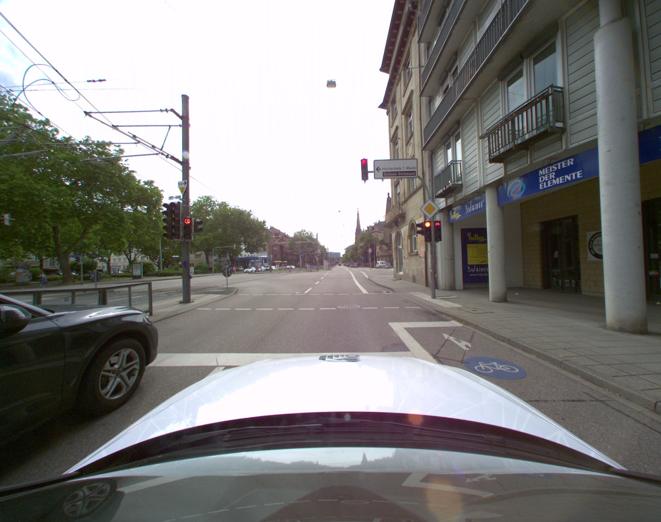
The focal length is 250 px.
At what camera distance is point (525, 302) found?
7855mm

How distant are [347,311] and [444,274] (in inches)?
268

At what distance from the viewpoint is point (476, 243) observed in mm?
12082

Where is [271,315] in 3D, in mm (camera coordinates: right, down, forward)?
(-1690, 1554, 7207)

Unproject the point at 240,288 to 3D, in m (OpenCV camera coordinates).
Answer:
(-5.73, 1.72, 16.08)

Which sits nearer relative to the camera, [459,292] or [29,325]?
[29,325]

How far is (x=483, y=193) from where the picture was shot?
896cm

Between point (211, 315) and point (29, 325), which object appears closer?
point (29, 325)

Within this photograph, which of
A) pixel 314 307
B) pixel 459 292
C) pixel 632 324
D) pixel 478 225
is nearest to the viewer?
pixel 632 324

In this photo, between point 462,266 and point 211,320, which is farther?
point 462,266

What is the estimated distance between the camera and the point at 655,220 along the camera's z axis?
1143 centimetres

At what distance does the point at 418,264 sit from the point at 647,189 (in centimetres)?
904

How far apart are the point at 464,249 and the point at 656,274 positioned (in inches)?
232

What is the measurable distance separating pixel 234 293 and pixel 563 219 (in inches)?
603

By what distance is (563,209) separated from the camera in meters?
9.66

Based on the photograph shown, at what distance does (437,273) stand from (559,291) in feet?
15.3

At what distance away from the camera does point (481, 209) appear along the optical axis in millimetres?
9140

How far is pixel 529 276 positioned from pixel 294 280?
1711 centimetres

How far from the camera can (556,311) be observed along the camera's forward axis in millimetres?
6293

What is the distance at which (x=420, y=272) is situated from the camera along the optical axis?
14.5m

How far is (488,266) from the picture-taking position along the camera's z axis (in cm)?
844

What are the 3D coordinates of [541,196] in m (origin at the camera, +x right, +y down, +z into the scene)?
(9.20, -2.76, 10.70)

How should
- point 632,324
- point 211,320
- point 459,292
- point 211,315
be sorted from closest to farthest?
point 632,324 → point 211,320 → point 211,315 → point 459,292
